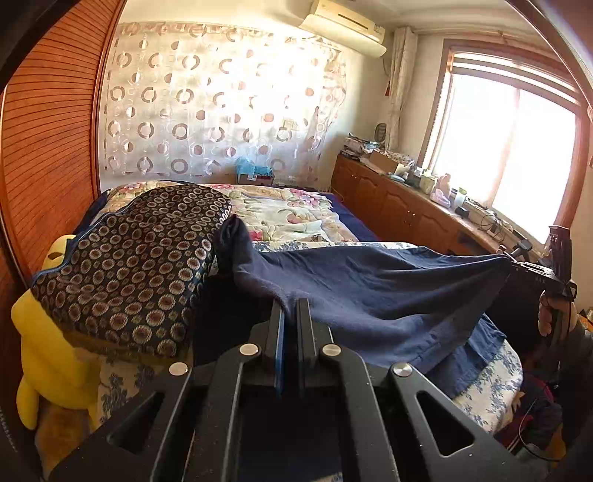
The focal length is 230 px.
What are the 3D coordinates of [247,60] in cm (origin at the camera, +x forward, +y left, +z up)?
(143.1, 37.1, 160.5)

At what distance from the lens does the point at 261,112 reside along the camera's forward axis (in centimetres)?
175.1

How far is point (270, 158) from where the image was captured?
2.036 meters

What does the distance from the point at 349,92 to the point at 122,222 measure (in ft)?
8.080

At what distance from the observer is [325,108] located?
1.914 m

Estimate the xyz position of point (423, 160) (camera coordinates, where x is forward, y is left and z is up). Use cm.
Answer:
(181.6, -127.1, 85.8)

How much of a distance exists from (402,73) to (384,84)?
32.2 centimetres

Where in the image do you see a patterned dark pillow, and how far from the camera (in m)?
(133,267), 0.199 m

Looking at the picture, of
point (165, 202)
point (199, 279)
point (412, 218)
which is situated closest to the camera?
point (199, 279)

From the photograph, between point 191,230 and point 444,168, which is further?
point 444,168

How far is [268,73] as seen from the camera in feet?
5.110

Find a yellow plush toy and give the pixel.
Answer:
(41, 334)

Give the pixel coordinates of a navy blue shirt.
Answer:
[371, 286]

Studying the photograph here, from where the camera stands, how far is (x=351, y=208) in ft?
7.141

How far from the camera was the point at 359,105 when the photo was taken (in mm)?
2031

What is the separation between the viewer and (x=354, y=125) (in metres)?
2.153

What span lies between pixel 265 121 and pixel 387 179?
1.181m

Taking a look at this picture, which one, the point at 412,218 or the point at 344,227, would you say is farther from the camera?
the point at 412,218

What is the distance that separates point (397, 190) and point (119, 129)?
2.381 metres

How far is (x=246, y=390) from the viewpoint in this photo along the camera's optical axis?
62 millimetres
